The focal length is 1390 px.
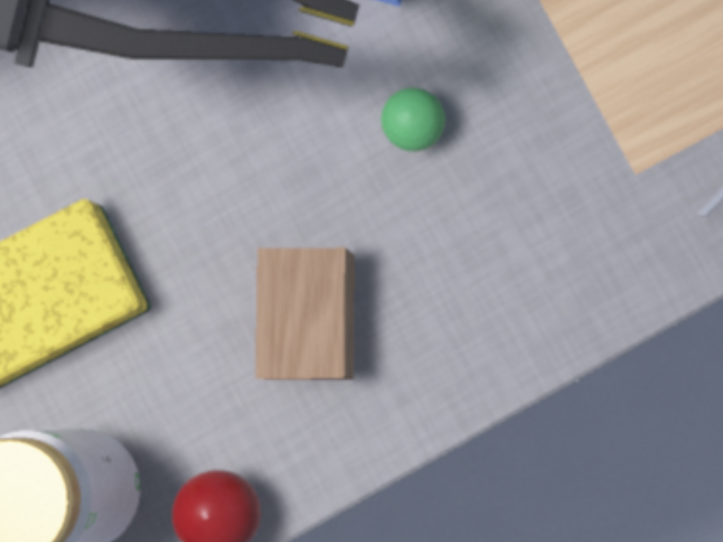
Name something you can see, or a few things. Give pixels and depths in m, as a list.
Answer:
- sponge (33, 298): 0.717 m
- jar (41, 496): 0.630 m
- block (305, 313): 0.689 m
- ball (216, 514): 0.676 m

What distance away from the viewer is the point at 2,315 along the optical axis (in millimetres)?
719

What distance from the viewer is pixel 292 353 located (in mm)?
688

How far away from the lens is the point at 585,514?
150.9 centimetres

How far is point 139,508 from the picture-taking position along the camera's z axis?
0.724 metres

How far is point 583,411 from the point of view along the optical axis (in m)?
1.520

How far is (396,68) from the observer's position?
72.8 cm
